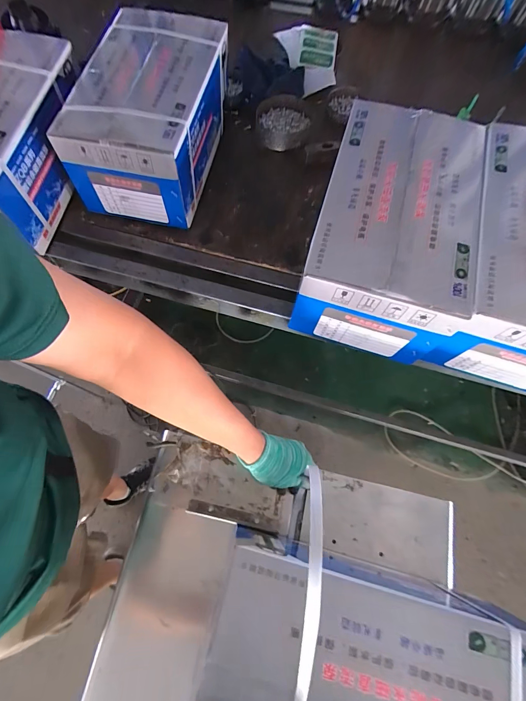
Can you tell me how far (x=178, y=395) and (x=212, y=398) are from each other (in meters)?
0.048

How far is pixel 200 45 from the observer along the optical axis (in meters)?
0.636

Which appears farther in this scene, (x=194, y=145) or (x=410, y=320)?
(x=194, y=145)

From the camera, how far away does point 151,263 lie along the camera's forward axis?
25.63 inches

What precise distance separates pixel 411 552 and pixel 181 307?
111.5 centimetres

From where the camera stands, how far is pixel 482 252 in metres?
0.494

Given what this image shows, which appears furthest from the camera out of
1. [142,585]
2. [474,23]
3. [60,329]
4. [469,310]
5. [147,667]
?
[474,23]

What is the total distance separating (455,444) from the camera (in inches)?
46.34

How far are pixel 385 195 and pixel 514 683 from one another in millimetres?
614

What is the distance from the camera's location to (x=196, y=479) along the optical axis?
554 millimetres

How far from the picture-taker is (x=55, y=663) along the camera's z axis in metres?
0.919

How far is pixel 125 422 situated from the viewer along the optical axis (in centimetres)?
130.2

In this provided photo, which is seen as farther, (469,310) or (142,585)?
(142,585)

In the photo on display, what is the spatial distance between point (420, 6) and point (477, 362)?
0.991 metres

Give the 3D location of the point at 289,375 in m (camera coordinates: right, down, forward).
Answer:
(0.101, 0.115, 1.409)

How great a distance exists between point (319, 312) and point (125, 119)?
470 millimetres

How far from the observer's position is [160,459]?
565 millimetres

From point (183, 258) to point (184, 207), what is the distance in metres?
0.096

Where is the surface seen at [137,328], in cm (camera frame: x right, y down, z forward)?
(-13.4, -2.2, 32.7)

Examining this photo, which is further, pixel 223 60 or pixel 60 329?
pixel 223 60

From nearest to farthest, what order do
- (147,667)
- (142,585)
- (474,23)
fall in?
(147,667), (142,585), (474,23)

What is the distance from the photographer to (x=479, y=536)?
4.048 ft

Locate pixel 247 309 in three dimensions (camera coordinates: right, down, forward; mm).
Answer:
(-36, -79, 641)
